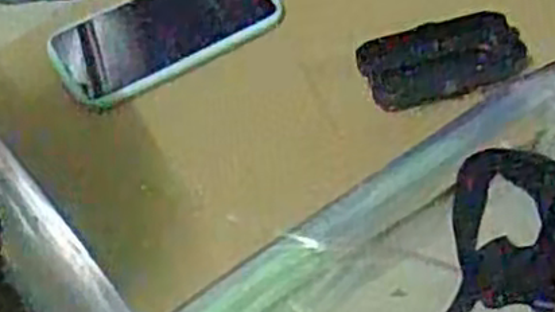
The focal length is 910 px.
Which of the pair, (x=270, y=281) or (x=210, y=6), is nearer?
(x=270, y=281)

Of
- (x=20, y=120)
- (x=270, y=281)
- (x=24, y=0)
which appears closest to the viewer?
(x=270, y=281)

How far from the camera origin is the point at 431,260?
57.1 centimetres

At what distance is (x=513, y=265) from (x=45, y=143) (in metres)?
0.330

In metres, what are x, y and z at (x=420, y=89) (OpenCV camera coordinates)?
(0.099, -0.046, 0.624)

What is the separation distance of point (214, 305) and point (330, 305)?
0.071 meters

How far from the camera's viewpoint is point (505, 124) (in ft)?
2.044

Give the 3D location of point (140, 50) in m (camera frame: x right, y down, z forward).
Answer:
(-0.099, -0.076, 0.662)

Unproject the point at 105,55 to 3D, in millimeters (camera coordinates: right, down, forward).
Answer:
(-123, -72, 657)

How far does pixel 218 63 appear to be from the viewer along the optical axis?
0.669m

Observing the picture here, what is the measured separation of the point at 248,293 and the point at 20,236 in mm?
152

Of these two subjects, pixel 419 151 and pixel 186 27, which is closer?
pixel 419 151

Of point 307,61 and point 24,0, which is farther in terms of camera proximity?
point 24,0

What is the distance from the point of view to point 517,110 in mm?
627

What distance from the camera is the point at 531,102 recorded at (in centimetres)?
62.8

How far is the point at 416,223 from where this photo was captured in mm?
582

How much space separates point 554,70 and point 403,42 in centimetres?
11.2

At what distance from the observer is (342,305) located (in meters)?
0.561

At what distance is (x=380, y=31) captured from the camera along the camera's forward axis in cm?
68.6

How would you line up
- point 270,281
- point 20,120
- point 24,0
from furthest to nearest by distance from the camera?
point 24,0, point 20,120, point 270,281

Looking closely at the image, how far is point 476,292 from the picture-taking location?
55.3cm

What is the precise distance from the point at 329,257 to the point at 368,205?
45 millimetres

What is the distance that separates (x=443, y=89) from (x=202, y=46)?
179 mm
